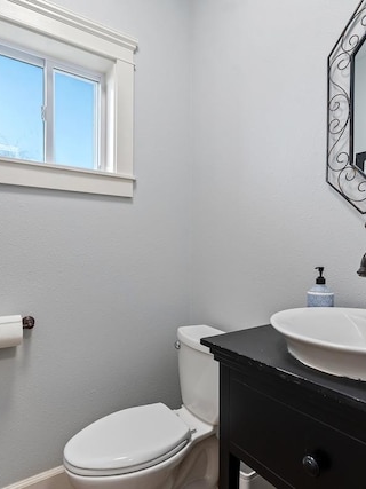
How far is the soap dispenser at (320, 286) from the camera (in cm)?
110.3
